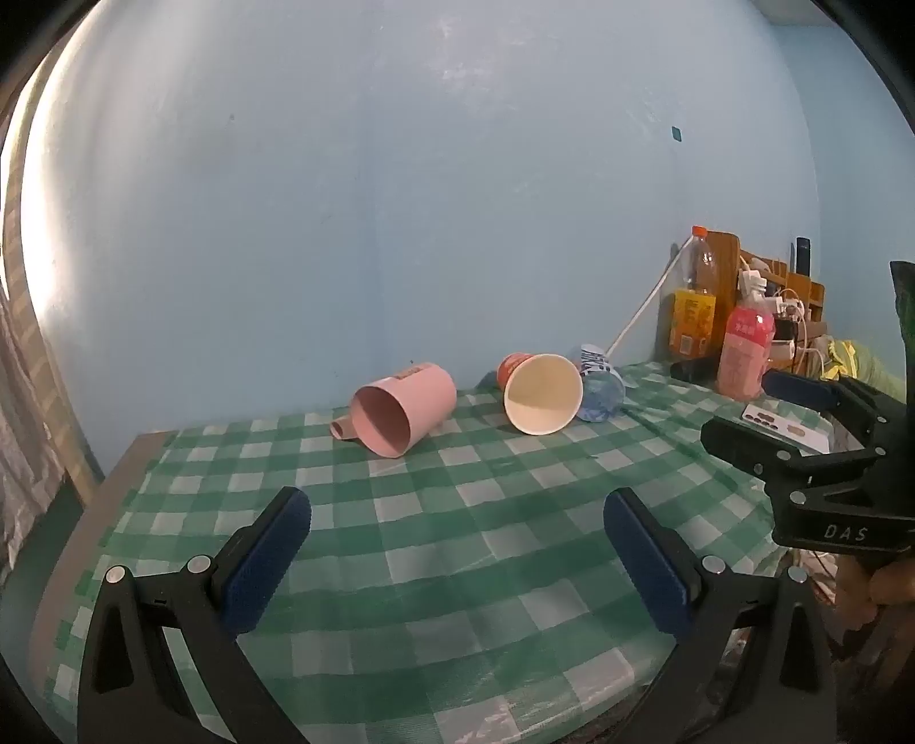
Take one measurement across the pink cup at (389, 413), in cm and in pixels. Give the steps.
Actual size ≈ 11.2 cm
Endpoints: (359, 439), (443, 369)
Size in the image = sqrt((443 - 359)^2 + (439 - 369)^2) = 109 px
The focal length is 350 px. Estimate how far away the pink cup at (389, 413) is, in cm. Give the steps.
Depth = focal length * actual size / size in the image = 350 * 11.2 / 109 = 36.0 cm
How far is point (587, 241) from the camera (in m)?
0.48
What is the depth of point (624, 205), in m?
0.48
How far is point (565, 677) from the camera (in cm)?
12.8
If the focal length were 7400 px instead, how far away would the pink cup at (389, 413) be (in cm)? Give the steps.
Depth = focal length * actual size / size in the image = 7400 * 11.2 / 109 = 760.4 cm
